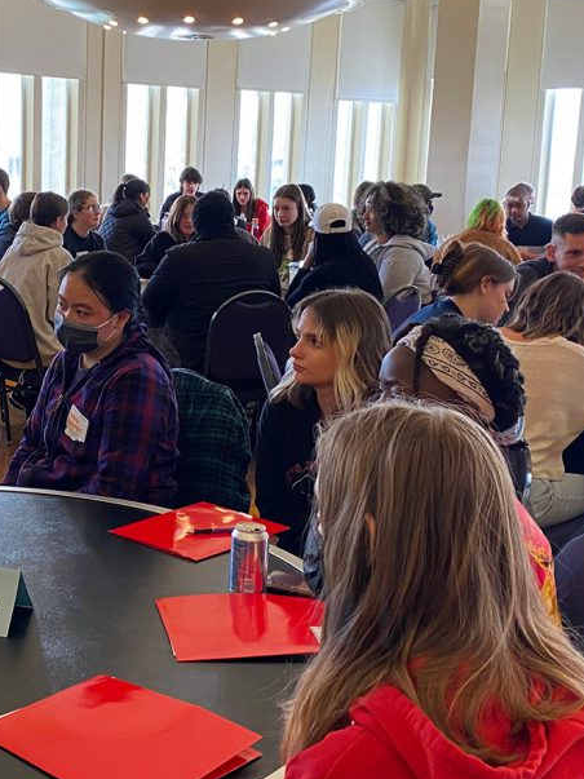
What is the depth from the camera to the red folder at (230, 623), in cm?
192.9
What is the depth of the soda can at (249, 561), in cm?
207.2
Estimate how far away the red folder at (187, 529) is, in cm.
240.2
